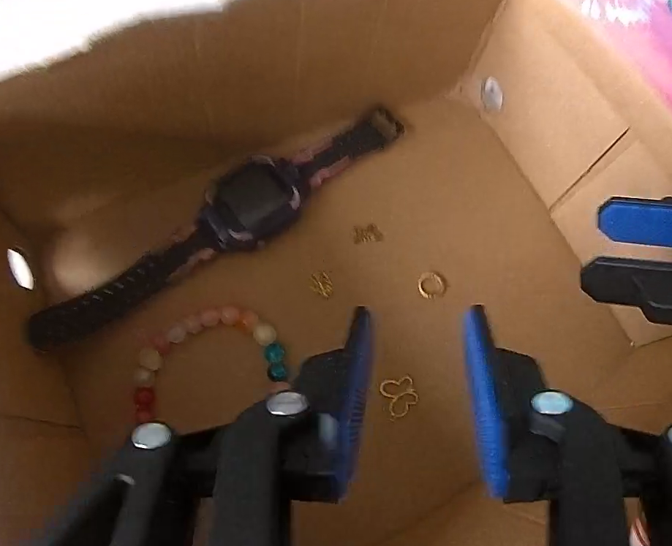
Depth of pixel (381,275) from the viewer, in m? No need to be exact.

0.22 m.

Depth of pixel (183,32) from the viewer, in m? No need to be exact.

0.14 m.

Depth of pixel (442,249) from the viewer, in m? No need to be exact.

0.23 m.

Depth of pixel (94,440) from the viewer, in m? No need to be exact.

0.17 m.

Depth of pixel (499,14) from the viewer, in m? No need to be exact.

0.21 m.

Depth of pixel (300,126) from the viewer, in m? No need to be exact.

0.23 m.

